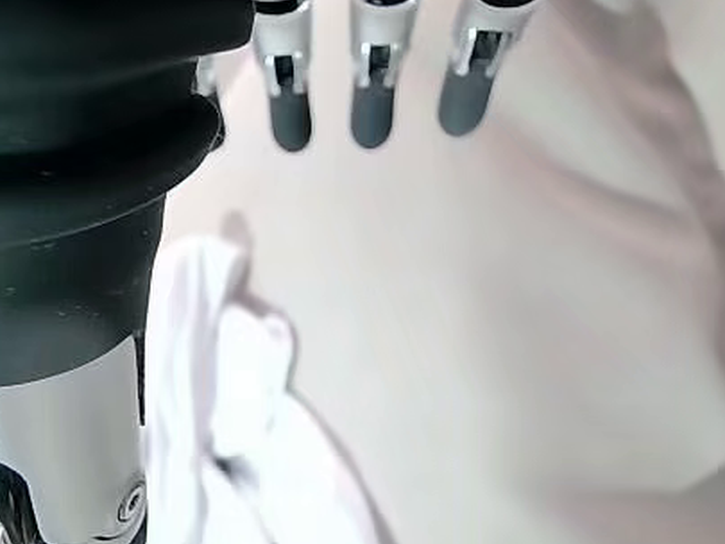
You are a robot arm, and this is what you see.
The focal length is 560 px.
How far does the camera sit from the spot at pixel (639, 516)?
a) 27 cm
b) 52 cm
c) 101 cm
d) 195 cm
a)
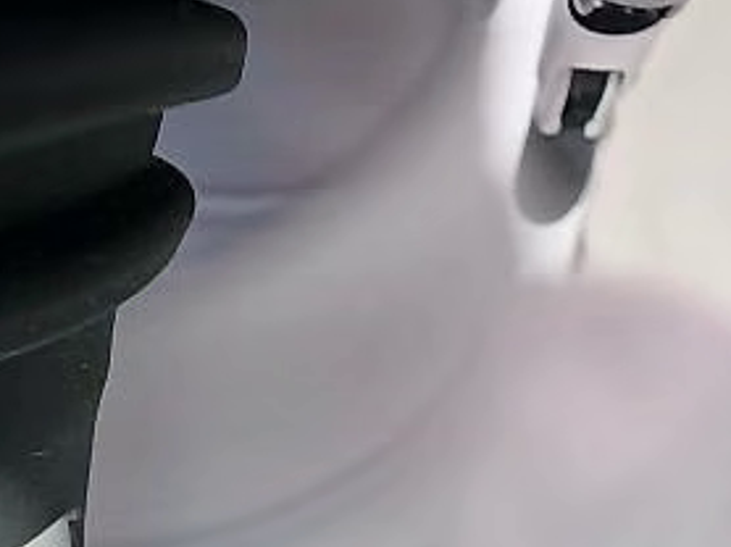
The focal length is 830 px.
How far does the camera sit from the spot at pixel (51, 466)?
a) 6 cm
b) 4 cm
a)
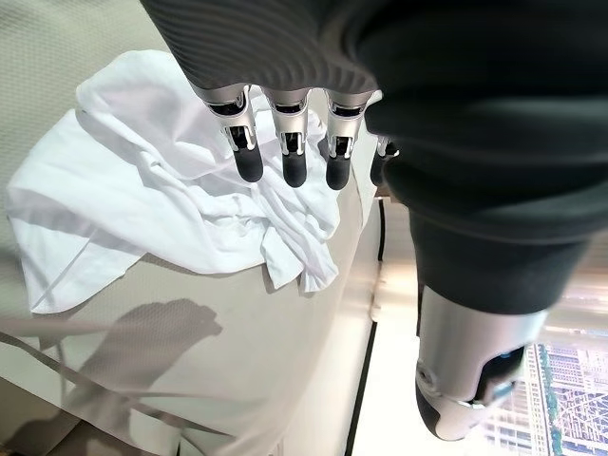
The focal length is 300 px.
How far does the camera sit from the spot at pixel (301, 221)?
a) 38 cm
b) 70 cm
a)
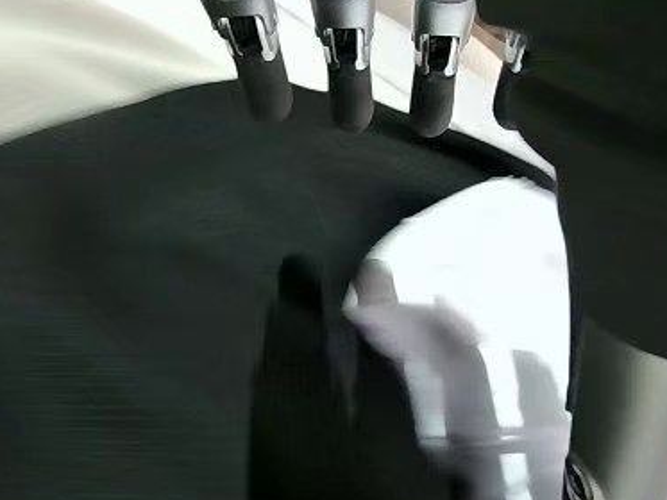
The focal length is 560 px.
How far does the camera sit from the spot at pixel (283, 108)?
a) 34 cm
b) 16 cm
b)
